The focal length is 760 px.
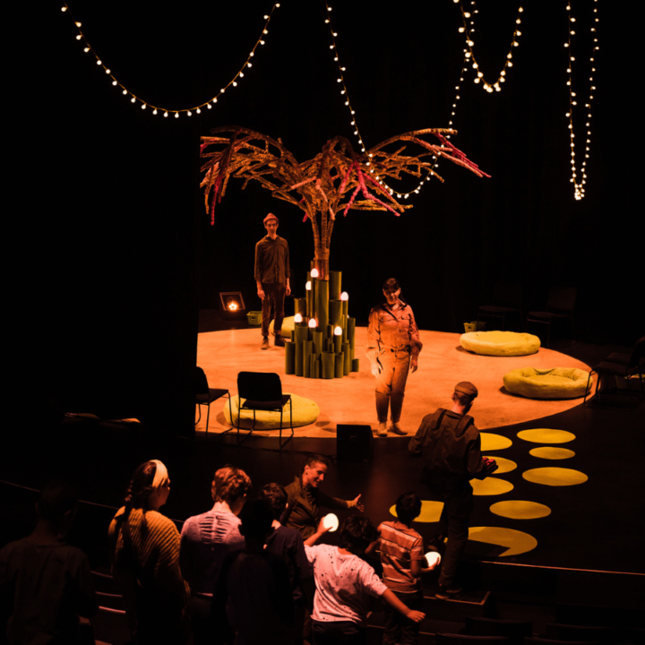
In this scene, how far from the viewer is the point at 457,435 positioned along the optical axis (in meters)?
4.26

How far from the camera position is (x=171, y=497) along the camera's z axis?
5480 millimetres

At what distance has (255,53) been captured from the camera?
469 inches

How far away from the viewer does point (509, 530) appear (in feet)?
16.2

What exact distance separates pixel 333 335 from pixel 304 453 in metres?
2.84

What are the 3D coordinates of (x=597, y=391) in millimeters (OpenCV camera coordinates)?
(2955, 747, 8156)

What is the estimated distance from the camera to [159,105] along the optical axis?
625 centimetres

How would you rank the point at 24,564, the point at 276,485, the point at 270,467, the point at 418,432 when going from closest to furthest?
1. the point at 24,564
2. the point at 276,485
3. the point at 418,432
4. the point at 270,467

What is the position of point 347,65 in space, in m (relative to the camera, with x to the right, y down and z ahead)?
(0.40, -4.16, 12.28)

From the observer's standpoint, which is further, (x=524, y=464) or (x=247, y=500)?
(x=524, y=464)

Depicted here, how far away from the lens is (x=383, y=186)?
787 cm

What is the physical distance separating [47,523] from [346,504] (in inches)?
70.2

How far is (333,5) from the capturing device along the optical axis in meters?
11.9

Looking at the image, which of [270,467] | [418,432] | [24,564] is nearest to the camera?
[24,564]

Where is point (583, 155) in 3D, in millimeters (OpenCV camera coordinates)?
(3723, -2382, 10805)

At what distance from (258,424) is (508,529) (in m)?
2.76

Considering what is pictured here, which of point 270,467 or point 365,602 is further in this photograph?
point 270,467

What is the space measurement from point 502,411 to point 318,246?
9.57 ft

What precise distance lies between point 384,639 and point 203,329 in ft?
30.3

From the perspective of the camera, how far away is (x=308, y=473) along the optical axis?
3.94 meters

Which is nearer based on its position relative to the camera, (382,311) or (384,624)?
(384,624)

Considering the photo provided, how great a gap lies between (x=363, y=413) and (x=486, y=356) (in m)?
3.38

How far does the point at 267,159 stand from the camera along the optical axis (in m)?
8.43
